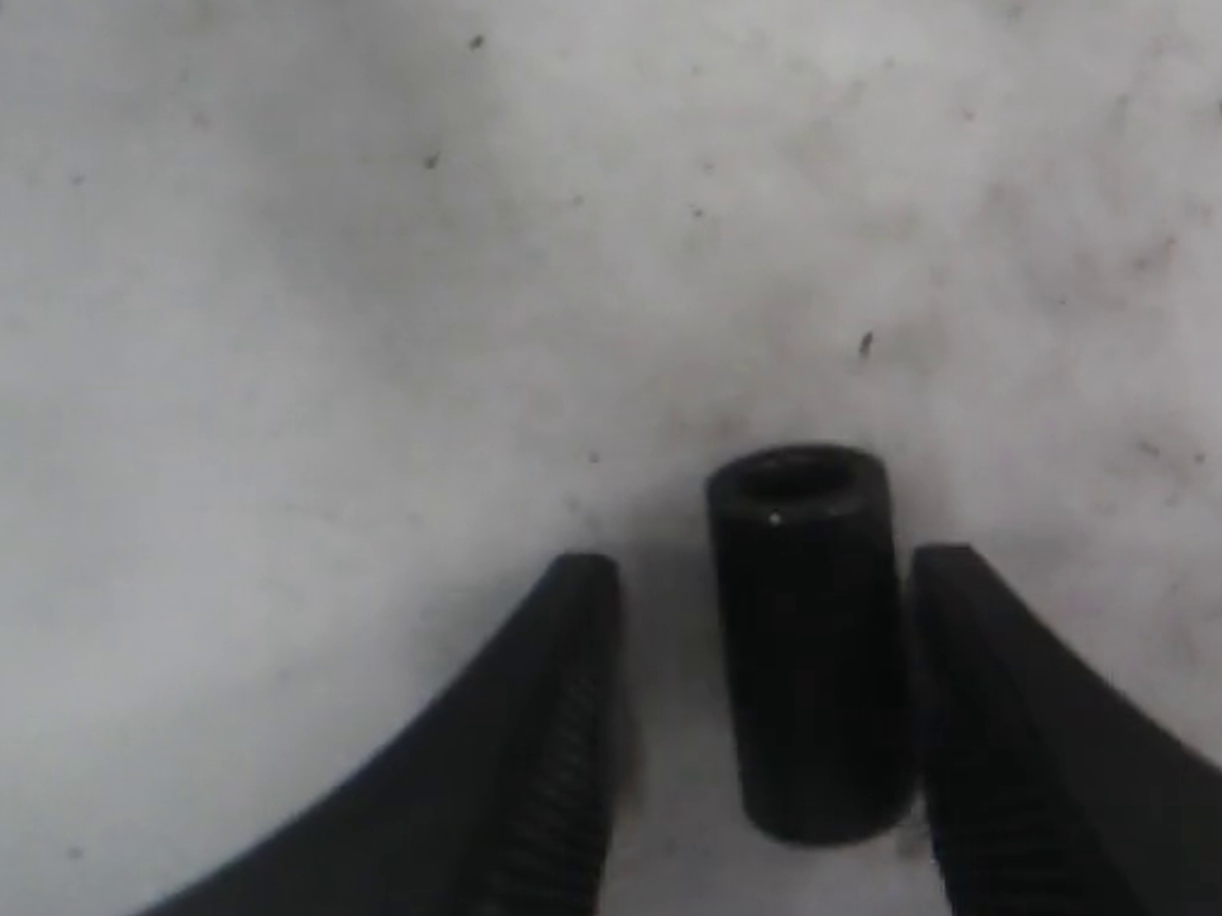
- How long is the black sleeve @ (808, 639), as best you can tell?
Options: 0.017m | 0.037m
- 0.037m
- How wide is the black sleeve @ (808, 639) from the gripper's point of view?
- 0.017m
- What depth does the camera see the black sleeve @ (808, 639) at?
Options: 0.285m | 0.176m | 0.109m
- 0.109m
